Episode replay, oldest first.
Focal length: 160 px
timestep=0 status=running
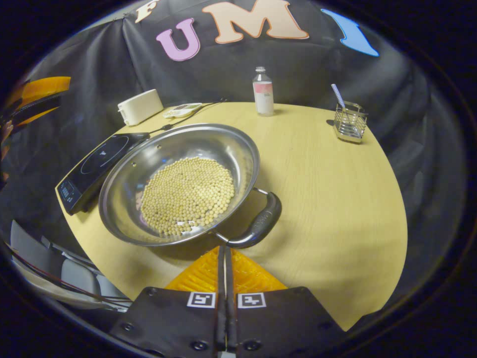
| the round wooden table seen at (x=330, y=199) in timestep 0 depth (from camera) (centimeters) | 23.6 |
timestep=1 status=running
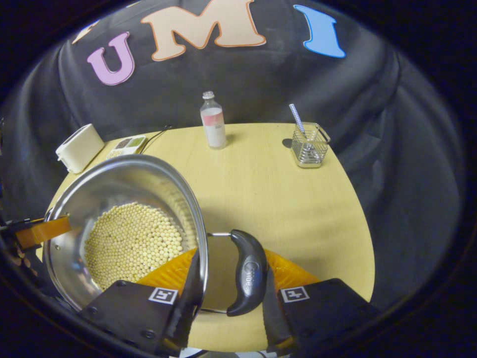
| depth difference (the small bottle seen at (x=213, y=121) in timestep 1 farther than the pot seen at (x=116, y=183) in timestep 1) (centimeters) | 21.7 |
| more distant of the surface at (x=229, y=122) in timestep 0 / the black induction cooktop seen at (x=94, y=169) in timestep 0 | surface at (x=229, y=122) in timestep 0 |
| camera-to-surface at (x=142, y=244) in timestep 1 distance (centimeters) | 16.3 |
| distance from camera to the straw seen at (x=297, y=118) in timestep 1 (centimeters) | 38.1 |
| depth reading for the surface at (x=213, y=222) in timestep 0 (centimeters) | 22.2 |
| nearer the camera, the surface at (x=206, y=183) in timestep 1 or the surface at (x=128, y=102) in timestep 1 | surface at (x=206, y=183) in timestep 1 |
